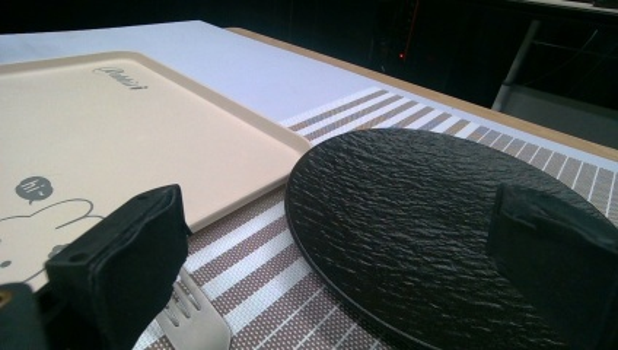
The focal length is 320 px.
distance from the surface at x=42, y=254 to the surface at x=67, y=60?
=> approx. 13.7 inches
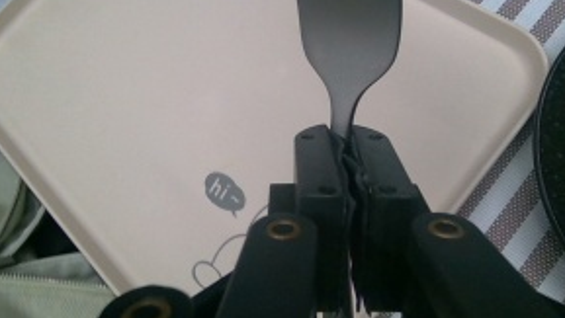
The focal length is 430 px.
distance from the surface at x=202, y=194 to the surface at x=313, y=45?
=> approx. 7.6 inches
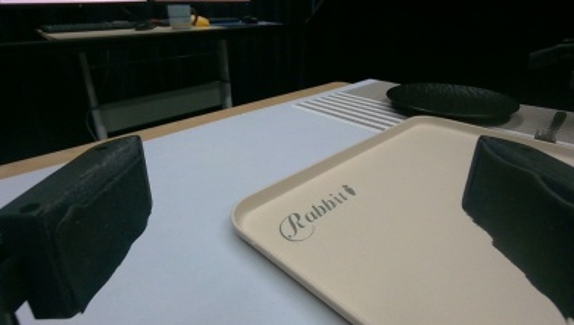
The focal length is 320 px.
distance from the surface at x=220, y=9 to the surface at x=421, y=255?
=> approx. 74.3 inches
